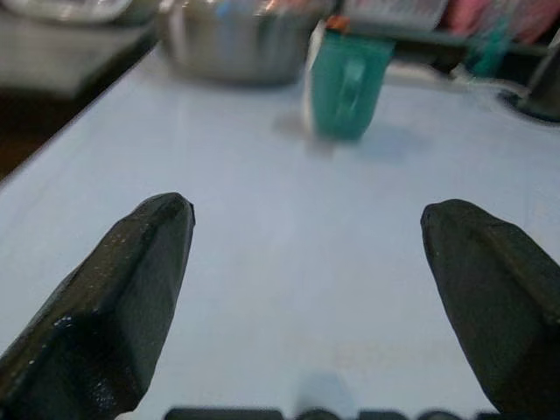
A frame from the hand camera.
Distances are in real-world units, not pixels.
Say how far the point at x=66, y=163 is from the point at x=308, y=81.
243 millimetres
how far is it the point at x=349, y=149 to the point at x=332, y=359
265 millimetres
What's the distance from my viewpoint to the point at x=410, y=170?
366 millimetres
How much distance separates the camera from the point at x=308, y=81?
370 millimetres
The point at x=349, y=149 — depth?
393 millimetres
